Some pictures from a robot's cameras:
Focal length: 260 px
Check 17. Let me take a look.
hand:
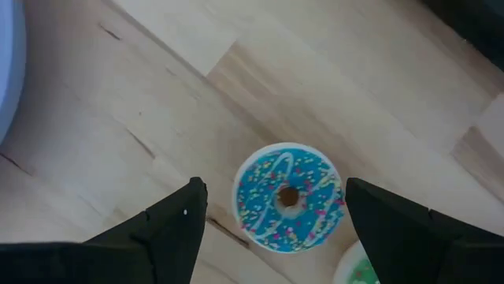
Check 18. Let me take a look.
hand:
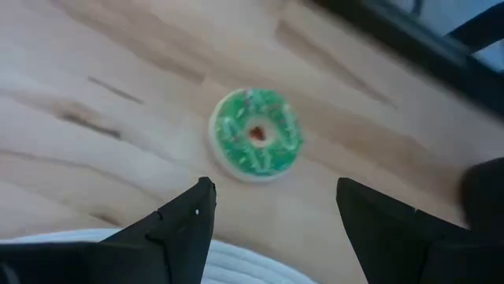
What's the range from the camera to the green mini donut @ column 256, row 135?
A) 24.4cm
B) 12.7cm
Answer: B
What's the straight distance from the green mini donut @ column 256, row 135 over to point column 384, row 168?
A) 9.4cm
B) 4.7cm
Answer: A
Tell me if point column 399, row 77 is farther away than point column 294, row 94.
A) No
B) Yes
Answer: B
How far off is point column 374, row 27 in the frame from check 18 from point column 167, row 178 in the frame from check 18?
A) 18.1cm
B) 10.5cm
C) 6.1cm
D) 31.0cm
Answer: A
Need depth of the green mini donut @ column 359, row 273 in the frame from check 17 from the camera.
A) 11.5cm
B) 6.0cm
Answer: A
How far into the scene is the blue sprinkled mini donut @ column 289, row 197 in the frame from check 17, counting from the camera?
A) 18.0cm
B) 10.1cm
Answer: B
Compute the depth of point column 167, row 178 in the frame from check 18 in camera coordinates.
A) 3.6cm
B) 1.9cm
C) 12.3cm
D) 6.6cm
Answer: C
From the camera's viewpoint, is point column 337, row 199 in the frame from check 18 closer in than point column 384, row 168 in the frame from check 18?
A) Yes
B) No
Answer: A
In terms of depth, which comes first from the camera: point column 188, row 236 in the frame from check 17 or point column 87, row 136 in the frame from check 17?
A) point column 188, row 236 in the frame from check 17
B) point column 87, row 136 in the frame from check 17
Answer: A
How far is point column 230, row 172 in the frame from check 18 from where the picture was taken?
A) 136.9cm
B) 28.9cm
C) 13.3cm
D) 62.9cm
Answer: C
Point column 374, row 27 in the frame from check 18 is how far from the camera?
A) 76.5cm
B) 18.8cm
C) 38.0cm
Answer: B
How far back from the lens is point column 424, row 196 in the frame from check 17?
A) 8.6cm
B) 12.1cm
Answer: B
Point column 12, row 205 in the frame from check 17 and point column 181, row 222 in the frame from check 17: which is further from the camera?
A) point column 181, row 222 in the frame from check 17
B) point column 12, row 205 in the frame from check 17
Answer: B
